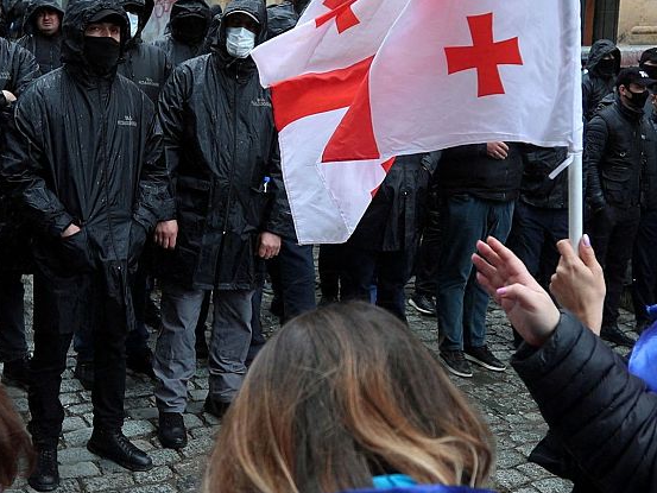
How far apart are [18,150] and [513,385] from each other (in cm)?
318

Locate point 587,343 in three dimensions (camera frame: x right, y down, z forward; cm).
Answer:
(48, 18, 180)

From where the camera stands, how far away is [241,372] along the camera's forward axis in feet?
16.7

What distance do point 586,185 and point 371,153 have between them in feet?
13.7

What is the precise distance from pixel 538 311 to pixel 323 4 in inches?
50.6

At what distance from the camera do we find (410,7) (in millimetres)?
2335

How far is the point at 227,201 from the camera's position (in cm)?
478

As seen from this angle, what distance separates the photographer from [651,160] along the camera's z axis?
6721 mm

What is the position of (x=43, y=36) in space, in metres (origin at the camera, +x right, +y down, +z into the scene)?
(-2.23, -1.66, 7.44)

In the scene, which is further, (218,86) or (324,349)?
(218,86)

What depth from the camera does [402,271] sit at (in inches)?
239

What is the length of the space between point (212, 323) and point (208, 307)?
1.34 meters

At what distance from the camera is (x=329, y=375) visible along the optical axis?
4.11 feet

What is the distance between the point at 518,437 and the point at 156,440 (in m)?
1.81

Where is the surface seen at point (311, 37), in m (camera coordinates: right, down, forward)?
(-0.05, -0.60, 2.68)

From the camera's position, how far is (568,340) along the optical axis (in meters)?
1.79

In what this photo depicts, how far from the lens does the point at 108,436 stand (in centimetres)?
452

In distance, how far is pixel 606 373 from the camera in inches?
69.8

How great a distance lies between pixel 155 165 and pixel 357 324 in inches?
133
